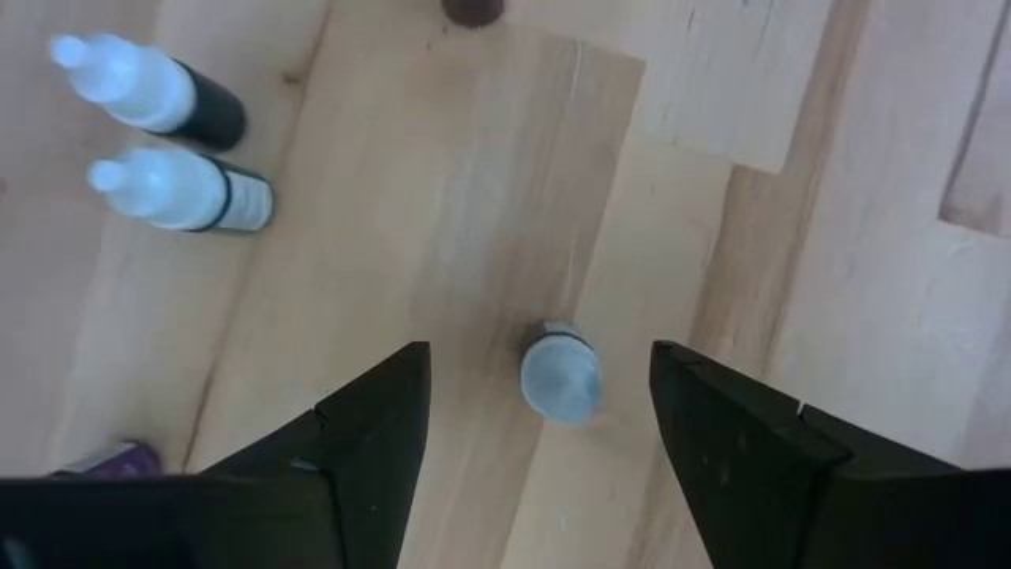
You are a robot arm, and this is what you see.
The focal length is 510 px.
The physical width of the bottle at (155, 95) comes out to 0.7 inches.
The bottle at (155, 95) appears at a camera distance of 4.2 inches.
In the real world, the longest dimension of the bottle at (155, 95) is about 1.8 inches.
